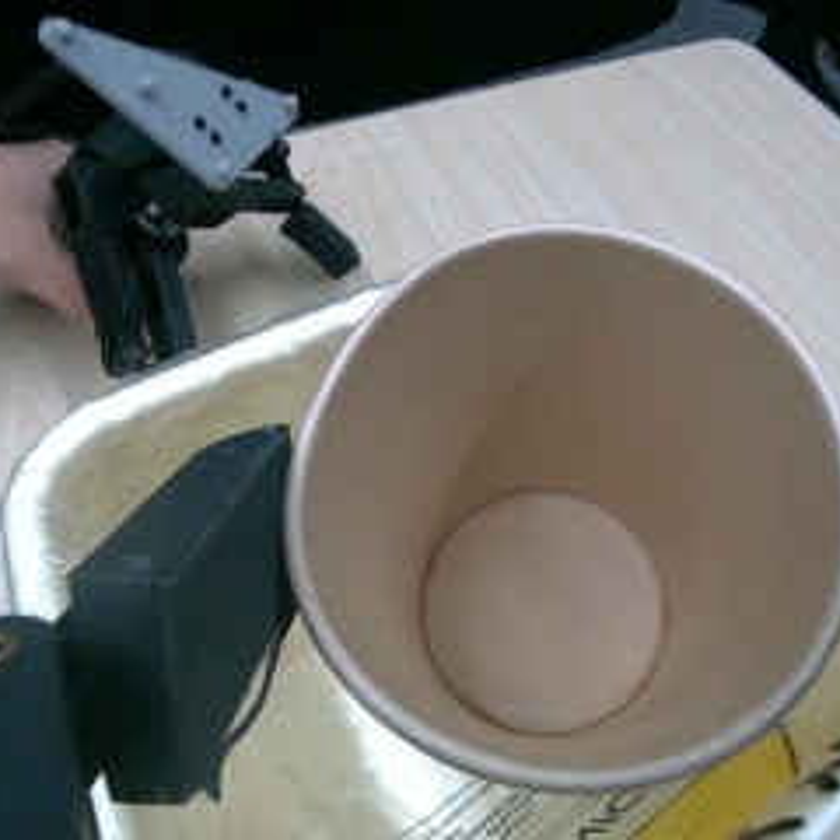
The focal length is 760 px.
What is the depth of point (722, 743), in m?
0.08
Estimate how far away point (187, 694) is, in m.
0.07
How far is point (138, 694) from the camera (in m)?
0.07
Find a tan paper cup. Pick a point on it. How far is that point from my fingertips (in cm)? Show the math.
Where the fingertips would meet: pixel (558, 478), depth ~ 11.2 cm
Tan paper cup: pixel (575, 512), depth ~ 17.0 cm
Forward = object depth - fingertip depth = 17.0 - 11.2 = 5.8 cm
Right of the fingertips ~ 0.8 cm
Down from the fingertips ~ 1.2 cm
Distance = sqrt(forward**2 + right**2 + down**2) = sqrt(5.8**2 + 0.8**2 + 1.2**2) = 6.0 cm
